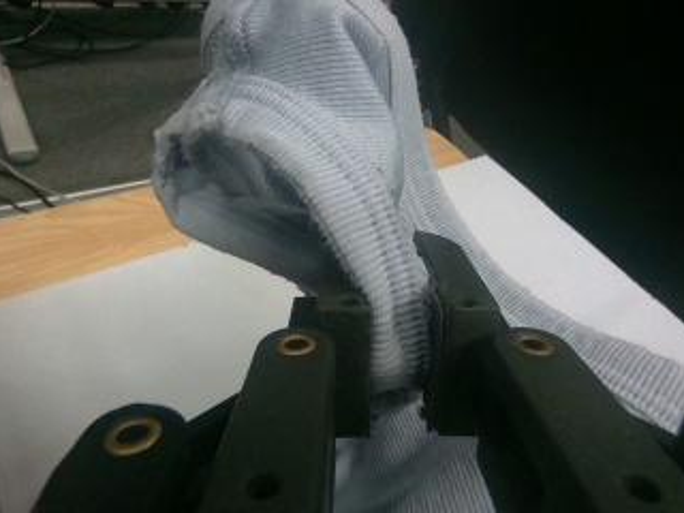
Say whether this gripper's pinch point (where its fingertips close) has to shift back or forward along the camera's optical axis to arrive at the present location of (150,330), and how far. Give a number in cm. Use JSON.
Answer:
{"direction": "forward", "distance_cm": 21.0}

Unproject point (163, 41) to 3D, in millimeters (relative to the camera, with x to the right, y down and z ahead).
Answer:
(-690, -830, 1791)

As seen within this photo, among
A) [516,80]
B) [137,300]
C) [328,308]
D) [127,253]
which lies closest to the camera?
[328,308]

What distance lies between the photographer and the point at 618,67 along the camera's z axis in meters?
0.86

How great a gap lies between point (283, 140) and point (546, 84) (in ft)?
3.62

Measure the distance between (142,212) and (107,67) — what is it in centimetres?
146.3

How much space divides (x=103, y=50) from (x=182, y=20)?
0.42m

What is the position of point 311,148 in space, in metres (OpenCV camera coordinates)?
(-0.006, -0.022, 0.095)

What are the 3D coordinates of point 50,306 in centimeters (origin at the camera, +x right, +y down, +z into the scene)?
(-20.0, 3.4, 31.6)

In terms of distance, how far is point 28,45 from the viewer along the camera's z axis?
1564 mm

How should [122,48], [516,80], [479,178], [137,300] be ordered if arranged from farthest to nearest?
[122,48], [516,80], [479,178], [137,300]

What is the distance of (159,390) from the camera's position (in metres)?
0.30

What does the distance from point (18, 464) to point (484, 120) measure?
123.0 centimetres

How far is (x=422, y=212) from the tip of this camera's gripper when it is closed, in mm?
39

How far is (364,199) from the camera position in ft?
0.31

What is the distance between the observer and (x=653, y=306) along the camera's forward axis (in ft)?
1.56

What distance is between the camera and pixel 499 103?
1177mm

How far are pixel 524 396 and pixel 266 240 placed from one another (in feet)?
0.25

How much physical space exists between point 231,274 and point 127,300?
0.08 meters

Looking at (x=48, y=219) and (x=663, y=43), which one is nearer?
(x=48, y=219)

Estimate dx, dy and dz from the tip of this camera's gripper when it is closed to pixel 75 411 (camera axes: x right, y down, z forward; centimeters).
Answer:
(-16.9, 8.5, 16.3)

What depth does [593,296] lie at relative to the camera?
0.46 metres

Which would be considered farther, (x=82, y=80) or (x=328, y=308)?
(x=82, y=80)

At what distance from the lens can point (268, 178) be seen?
0.11 metres

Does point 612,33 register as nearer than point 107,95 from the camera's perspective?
Yes

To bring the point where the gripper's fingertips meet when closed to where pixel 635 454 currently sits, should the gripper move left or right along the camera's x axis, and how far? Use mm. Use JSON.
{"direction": "right", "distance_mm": 23}

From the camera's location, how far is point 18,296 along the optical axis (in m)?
0.32
